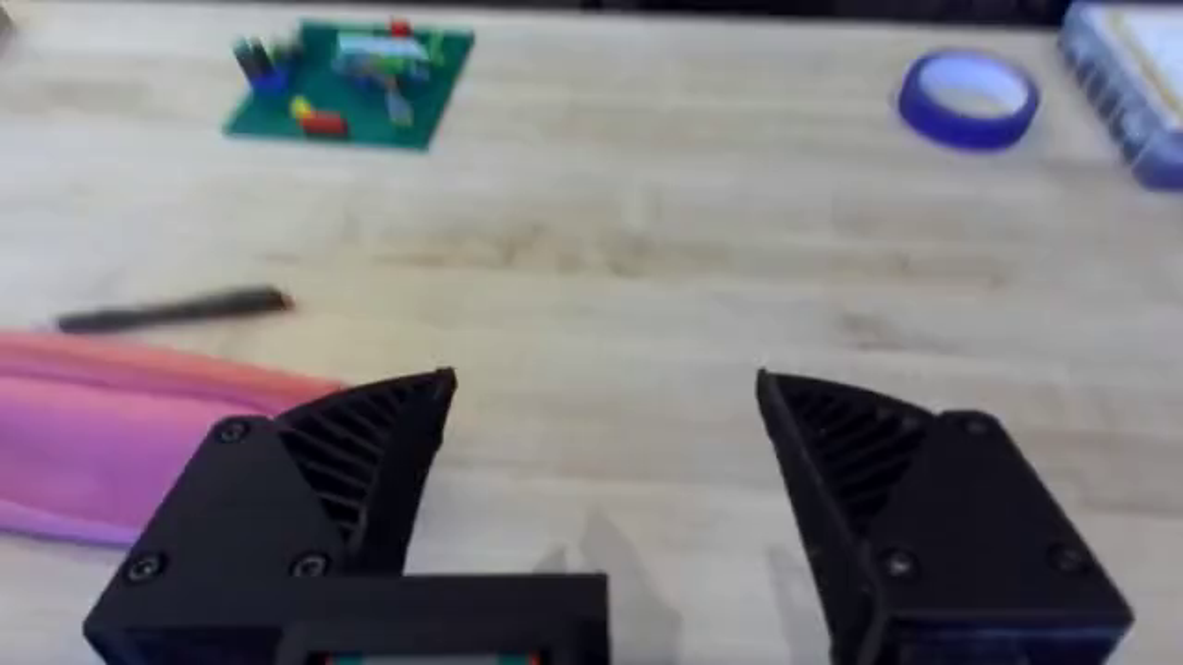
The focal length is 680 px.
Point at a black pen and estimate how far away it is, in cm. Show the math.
Pixel: (176, 313)
Endpoints: (58, 328), (287, 295)
Size in pixels = √((287 − 58)² + (328 − 295)²) = 231 px
Real size ≈ 13.4 cm
Distance = focal length × real size ÷ size in pixels = 680 × 13.4 ÷ 231 = 39.4 cm
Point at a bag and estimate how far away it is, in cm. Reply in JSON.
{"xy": [130, 436], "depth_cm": 28.4}
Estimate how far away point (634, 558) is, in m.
0.32
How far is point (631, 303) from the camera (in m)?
0.42
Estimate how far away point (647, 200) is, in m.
0.47
